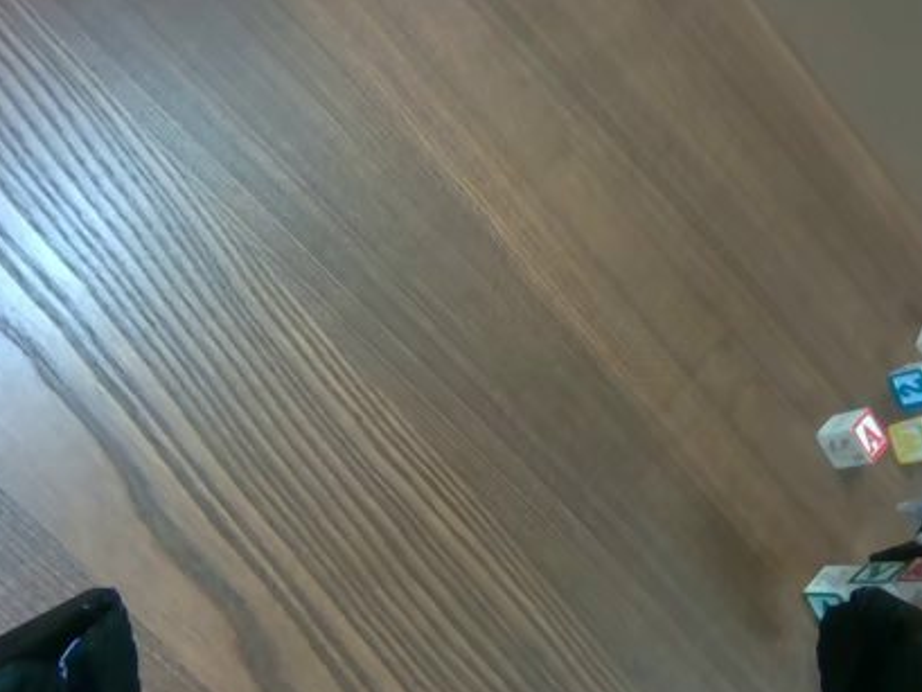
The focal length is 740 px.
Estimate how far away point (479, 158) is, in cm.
44.4
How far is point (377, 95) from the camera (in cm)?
42.2
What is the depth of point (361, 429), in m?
0.368
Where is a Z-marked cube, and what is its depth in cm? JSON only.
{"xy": [853, 433], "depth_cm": 50.1}
